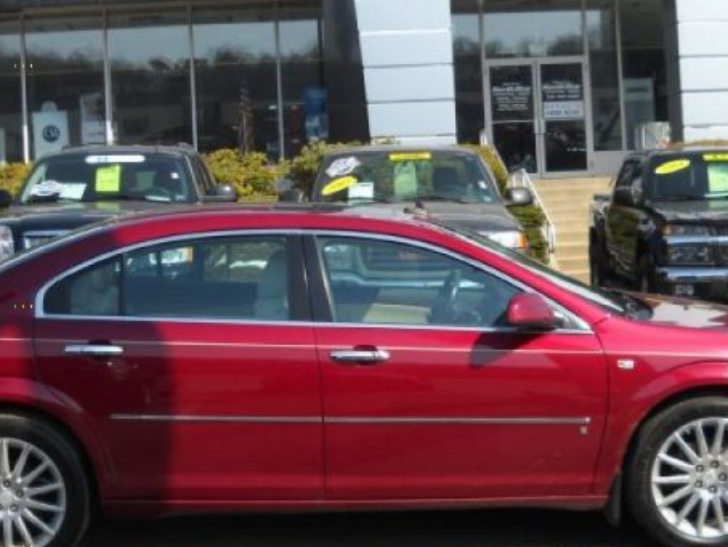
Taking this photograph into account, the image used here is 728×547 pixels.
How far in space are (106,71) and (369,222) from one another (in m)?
18.6

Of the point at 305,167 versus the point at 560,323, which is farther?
the point at 305,167

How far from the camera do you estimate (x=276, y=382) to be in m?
5.25

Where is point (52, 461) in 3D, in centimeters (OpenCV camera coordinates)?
(-134, 81, 527)

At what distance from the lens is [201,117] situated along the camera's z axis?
23.1m

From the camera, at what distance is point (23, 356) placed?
5278mm

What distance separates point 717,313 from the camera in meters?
6.03

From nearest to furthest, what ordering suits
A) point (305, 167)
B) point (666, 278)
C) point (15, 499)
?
point (15, 499)
point (666, 278)
point (305, 167)

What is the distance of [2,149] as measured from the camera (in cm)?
2331

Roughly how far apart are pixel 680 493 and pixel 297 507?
1.69 m

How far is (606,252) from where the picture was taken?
45.3 ft

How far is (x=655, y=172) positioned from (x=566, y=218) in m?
6.45

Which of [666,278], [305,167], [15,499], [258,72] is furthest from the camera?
[258,72]

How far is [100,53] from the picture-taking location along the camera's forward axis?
2311 cm

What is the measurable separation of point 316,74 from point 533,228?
415 inches

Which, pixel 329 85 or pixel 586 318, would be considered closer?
pixel 586 318

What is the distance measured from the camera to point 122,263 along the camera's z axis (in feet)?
17.9

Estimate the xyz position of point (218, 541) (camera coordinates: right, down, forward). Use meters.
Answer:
(-0.69, 1.27, 5.87)

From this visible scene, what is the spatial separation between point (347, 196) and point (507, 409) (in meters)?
5.94

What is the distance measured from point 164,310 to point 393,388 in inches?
42.3

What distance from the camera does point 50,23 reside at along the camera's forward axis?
23.0m

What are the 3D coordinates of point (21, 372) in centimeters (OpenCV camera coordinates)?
(-148, 43, 527)

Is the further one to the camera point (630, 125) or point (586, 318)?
point (630, 125)
